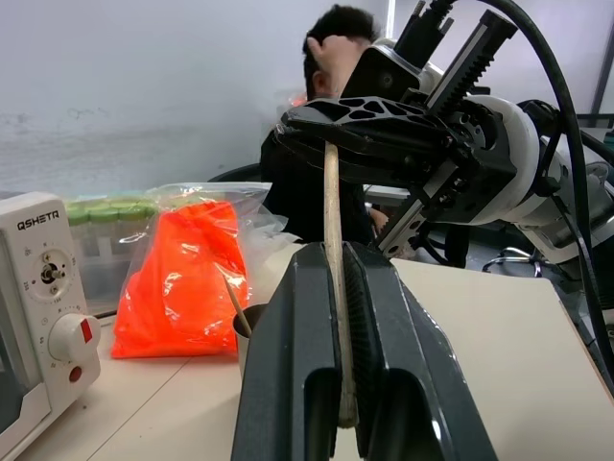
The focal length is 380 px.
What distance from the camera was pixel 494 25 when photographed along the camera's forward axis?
0.156 meters

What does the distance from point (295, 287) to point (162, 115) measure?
87.4 centimetres

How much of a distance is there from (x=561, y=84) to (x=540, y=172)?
41mm

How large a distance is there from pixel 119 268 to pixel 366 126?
0.476 m

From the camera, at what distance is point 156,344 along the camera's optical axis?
1.394 ft

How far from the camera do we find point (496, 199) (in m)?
0.177

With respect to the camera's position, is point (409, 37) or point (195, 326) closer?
point (409, 37)

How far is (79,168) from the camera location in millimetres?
676

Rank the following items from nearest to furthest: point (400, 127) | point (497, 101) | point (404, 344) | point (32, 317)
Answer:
1. point (404, 344)
2. point (400, 127)
3. point (497, 101)
4. point (32, 317)

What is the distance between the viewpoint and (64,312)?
30.4cm

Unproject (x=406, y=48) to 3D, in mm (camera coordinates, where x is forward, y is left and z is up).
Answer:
(192, -51, 94)

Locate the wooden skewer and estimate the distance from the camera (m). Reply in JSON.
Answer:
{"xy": [334, 250], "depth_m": 0.090}

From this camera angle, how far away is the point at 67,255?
11.72 inches

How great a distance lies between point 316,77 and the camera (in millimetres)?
904

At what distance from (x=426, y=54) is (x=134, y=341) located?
1.347ft

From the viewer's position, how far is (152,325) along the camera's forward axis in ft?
1.428

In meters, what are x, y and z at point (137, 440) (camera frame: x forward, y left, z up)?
(0.323, 0.146, -0.179)

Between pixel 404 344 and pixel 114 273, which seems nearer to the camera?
pixel 404 344
